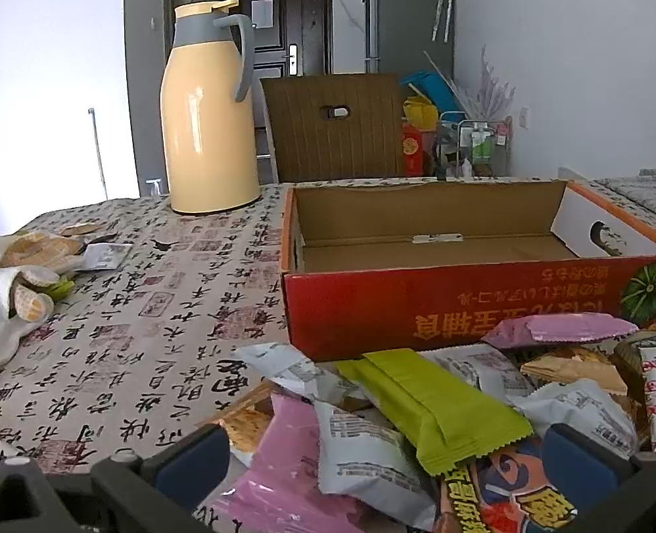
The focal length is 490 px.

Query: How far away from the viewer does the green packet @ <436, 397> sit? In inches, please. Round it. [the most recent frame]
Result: 9 inches.
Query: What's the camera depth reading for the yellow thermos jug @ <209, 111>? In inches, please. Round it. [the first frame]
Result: 26 inches.
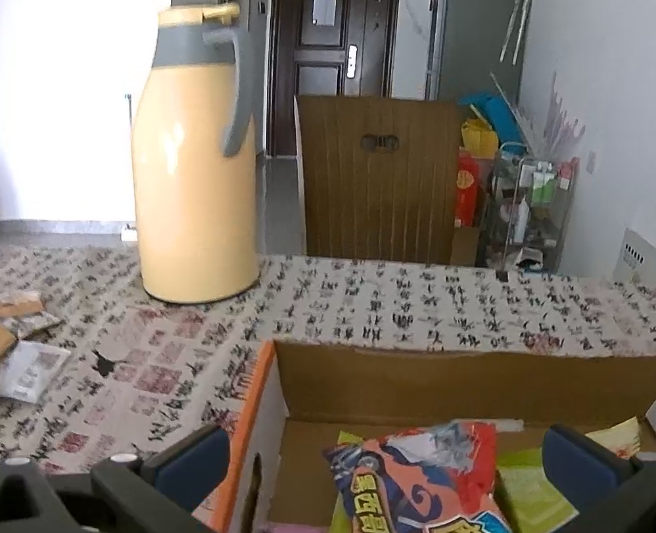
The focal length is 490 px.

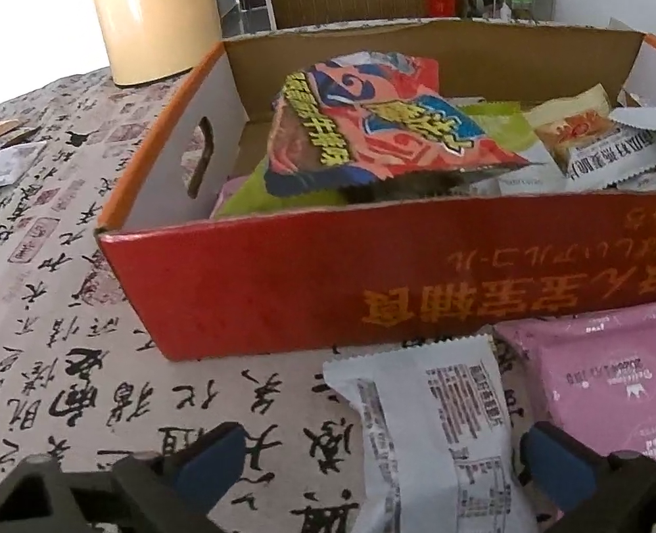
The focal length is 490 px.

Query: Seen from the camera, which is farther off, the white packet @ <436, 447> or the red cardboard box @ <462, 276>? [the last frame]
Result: The red cardboard box.
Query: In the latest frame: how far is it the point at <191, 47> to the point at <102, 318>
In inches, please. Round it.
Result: 15 inches.
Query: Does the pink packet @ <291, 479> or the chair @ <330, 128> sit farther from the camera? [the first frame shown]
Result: The chair.
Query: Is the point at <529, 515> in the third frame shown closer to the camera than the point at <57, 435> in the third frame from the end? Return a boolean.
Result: True
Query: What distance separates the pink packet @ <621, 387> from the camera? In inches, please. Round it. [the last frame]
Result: 6 inches.
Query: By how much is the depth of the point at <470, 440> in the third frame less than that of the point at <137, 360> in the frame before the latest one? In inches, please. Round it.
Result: 11 inches.
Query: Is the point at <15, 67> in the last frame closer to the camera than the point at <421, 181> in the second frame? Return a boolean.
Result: False
